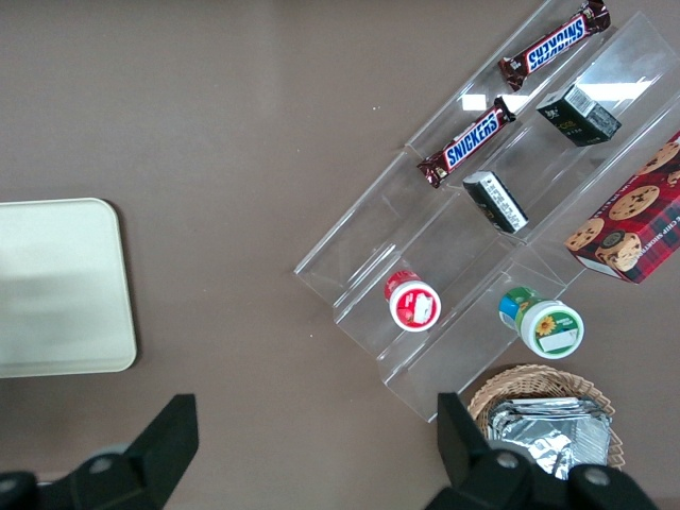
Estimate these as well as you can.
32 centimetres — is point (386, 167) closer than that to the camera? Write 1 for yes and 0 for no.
0
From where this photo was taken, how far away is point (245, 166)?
Roughly 57.7 centimetres from the viewpoint.
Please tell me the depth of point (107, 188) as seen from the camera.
It's about 58.5 centimetres away.
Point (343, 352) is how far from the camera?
It's 61.9 centimetres away.
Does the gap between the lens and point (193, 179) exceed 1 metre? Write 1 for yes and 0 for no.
0
